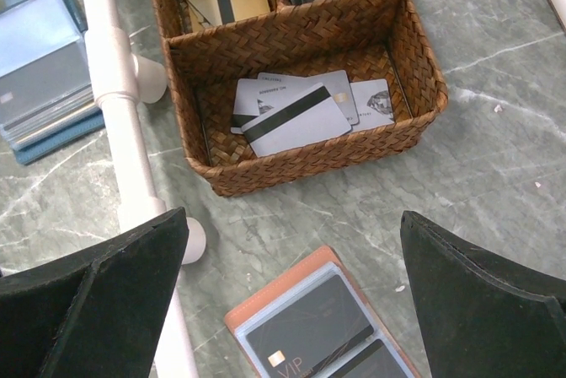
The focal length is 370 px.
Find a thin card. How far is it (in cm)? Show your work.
Pixel: (371, 94)
Endpoints: (357, 106), (390, 102)
Span in pixels = √((390 - 357)² + (106 - 102)²) = 33 px
Actual span ≈ 3.1 cm
Depth = focal length × actual span / span in pixels = 370 × 3.1 / 33 = 34.8 cm
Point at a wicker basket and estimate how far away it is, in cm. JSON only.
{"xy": [352, 32], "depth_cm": 32.2}
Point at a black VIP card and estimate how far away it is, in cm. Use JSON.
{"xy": [320, 326], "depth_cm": 28.5}
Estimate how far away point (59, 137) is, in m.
0.331
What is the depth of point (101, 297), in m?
0.088
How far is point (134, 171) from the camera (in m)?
0.271
